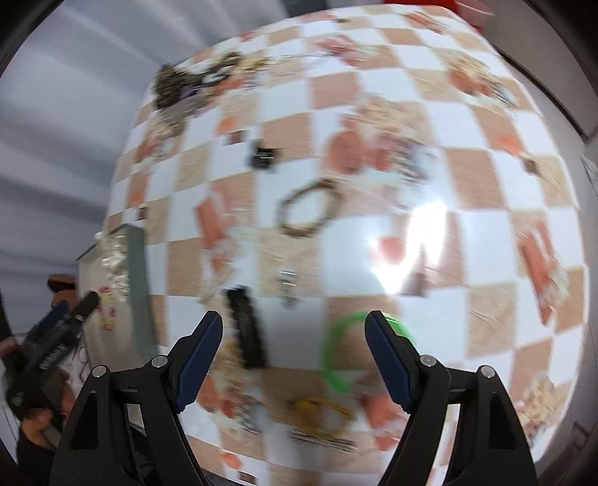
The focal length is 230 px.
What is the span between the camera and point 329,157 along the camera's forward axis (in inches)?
8.15

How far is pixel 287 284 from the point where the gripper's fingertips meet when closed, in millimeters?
75

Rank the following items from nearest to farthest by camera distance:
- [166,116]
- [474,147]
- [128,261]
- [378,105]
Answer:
[474,147] < [378,105] < [128,261] < [166,116]

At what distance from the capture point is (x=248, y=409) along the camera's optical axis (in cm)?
19.8

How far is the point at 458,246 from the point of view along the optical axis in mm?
160

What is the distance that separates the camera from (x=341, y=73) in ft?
0.713

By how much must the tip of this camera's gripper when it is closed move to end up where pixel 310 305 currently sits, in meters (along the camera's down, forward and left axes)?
(0.008, 0.065, -0.014)

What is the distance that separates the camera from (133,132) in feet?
1.120

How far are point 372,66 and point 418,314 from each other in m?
0.291

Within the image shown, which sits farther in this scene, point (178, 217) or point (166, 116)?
point (166, 116)

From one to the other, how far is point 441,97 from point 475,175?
10.4 centimetres

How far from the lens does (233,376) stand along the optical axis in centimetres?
20.8

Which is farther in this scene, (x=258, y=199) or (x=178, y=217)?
(x=178, y=217)

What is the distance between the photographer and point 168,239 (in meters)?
0.259

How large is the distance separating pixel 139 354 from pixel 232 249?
17.4cm

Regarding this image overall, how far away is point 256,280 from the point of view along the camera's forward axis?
0.701 feet

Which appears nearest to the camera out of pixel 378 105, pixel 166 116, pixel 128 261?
pixel 378 105

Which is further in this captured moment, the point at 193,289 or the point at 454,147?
the point at 193,289

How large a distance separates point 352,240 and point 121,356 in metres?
0.374

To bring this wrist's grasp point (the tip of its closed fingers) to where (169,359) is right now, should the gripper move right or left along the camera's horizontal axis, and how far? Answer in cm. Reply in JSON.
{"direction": "left", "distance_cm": 4.7}

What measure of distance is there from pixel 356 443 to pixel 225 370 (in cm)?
15.5

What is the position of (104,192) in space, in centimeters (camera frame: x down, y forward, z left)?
(-16.6, 44.1, 50.3)

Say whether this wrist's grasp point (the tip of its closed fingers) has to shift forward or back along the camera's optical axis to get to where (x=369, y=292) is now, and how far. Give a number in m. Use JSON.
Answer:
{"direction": "forward", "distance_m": 0.051}

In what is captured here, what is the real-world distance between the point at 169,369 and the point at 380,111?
0.886 ft

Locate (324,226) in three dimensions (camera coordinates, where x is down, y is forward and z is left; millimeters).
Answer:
(-25, 200, -28)

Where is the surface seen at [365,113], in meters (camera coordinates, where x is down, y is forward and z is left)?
(-0.150, 0.201, -0.077)

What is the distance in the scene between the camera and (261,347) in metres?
0.201
